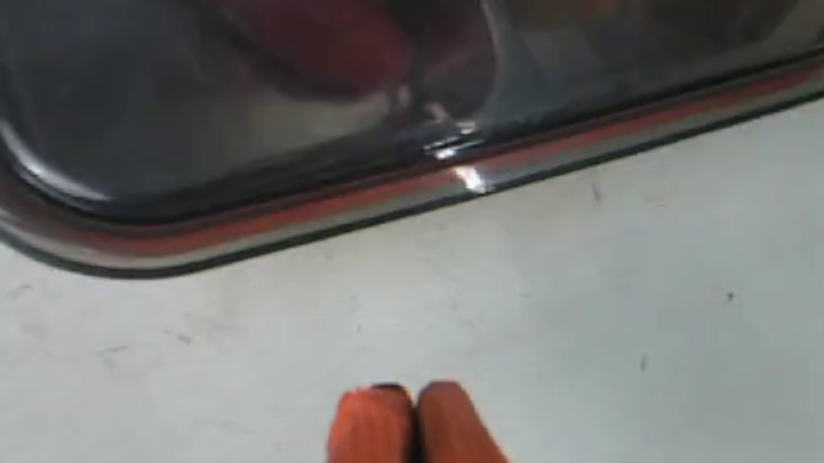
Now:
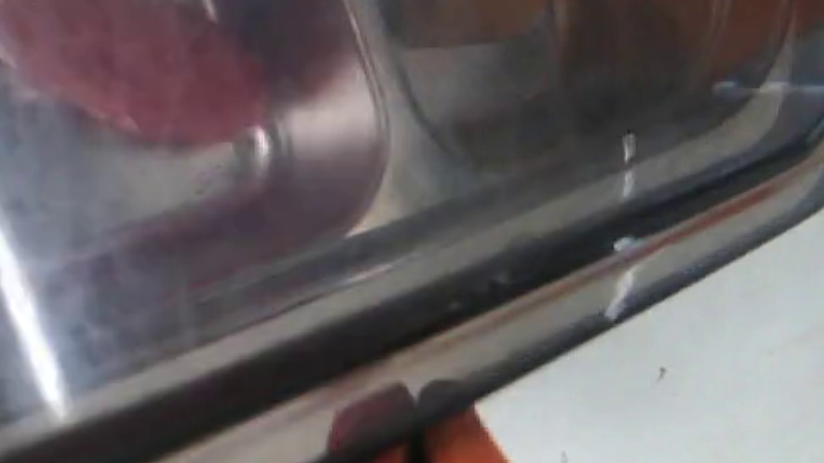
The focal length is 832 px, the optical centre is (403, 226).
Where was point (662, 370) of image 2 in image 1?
[729, 295]
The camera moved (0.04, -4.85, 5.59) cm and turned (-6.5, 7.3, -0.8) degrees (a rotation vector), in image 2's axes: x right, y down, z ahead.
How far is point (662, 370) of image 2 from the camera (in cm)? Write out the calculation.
In image 1: (729, 295)
Lens distortion: small
Without the rotation = (729, 295) rotated by (6.5, -7.3, 0.8) degrees = (611, 203)
Shift in y = 203 - 370 = -167 px
Pixels from centre = 203 - 226 = -23 px
Depth = (focal length * move down - pixels from centre * move ahead) / shift = (832 * (-4.85) - (-23) * 5.59) / (-167) = (-4035.2 - (-128.57)) / (-167) = -3906.63 / (-167) = 23.4 cm
